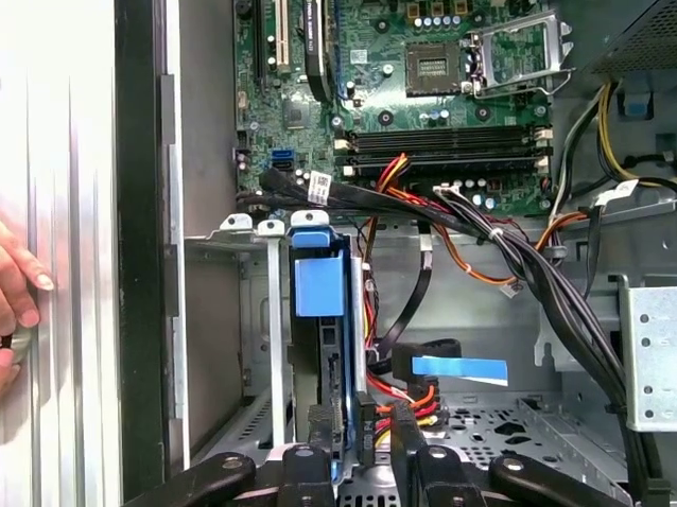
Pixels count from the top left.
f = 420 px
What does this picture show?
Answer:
It shows the inside of an open computer case with a circuit board, bundles of cables and a drive bay, with black gripper fingers at the bottom edge and a person's hand at the left.
Can you measure the black connector seen at (367, 416) to the surface at (400, 250) (cm)? Format: JSON
Answer:
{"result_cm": 20.1}
Work out whether the surface at (566, 264) or the surface at (353, 57) is the more distant one. Format: JSON
Answer:
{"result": "surface at (353, 57)"}
Tell me the distance from the camera to the surface at (48, 294). Use cm. Format: JSON
Answer:
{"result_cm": 36.4}
What's farther from the viewpoint: the black connector seen at (367, 416) or the surface at (270, 283)? Format: JSON
Answer:
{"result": "surface at (270, 283)"}
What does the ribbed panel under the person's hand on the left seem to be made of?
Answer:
Shiny, silvery metal
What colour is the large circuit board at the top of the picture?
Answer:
The circuit board is green.
